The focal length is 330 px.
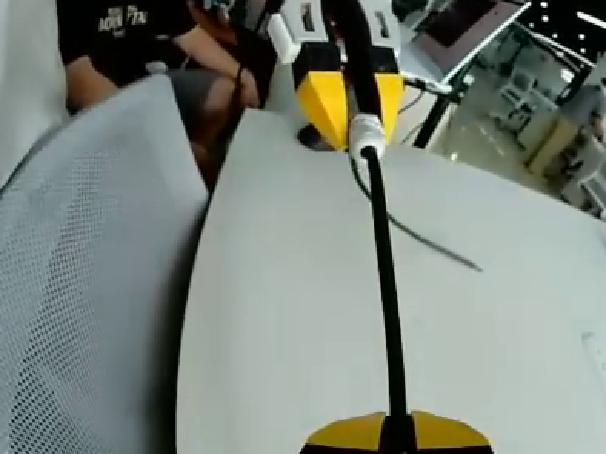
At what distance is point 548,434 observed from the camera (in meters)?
0.236

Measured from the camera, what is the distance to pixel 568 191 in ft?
7.892

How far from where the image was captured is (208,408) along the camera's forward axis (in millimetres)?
223

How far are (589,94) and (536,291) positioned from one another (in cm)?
342.4

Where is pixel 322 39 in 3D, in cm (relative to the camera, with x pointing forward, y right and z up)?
(17.0, 0.5, 11.1)

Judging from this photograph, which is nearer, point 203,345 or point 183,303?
point 203,345

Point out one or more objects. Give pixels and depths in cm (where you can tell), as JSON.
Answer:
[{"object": "cable", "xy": [388, 320]}, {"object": "gland", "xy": [366, 151], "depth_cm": 15.9}]

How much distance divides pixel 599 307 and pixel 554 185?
10.647 ft

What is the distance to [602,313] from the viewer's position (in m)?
0.416

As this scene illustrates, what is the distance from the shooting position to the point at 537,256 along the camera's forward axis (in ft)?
1.589

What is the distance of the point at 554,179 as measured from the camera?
2.822 metres

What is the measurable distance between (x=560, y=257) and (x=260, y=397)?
2.051 feet

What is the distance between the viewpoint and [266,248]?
1.178ft

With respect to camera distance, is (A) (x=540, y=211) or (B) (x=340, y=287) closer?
(B) (x=340, y=287)

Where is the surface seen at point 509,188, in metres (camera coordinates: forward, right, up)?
(0.650, 0.478, 0.101)

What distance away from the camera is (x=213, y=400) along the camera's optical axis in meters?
0.229

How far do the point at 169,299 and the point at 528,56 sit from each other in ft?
18.556

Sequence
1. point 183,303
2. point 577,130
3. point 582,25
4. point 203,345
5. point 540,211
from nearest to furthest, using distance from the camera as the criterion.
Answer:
point 203,345 < point 183,303 < point 540,211 < point 577,130 < point 582,25
